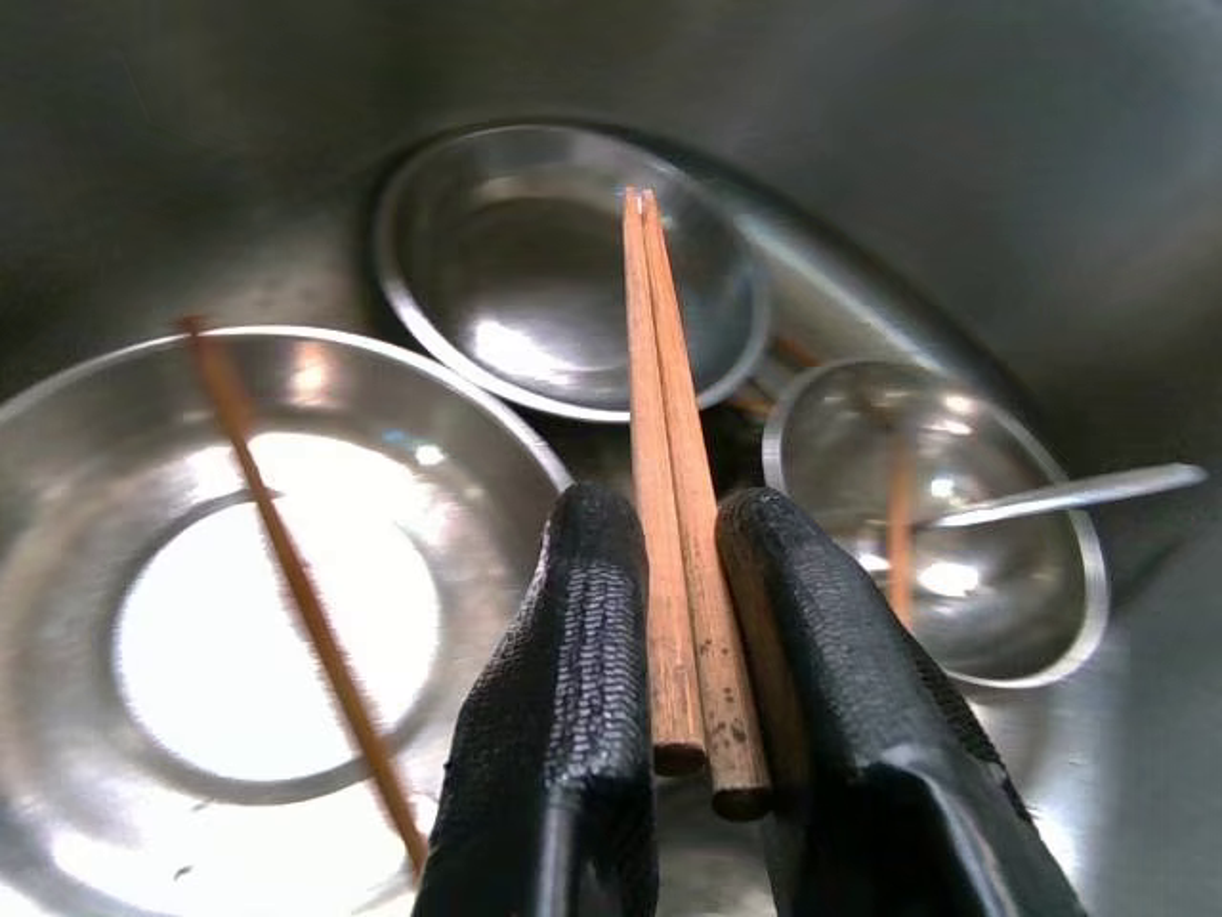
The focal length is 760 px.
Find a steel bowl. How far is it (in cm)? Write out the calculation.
Pixel: (499, 249)
Edge pixels: (375, 232), (768, 311)
Span in pixels = √((768 − 375)² + (311 − 232)²) = 401 px
Real span ≈ 19.1 cm
Distance = focal length × real span / span in pixels = 760 × 19.1 / 401 = 36.2 cm
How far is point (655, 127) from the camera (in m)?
0.420
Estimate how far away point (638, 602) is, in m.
0.072
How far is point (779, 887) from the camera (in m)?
0.070
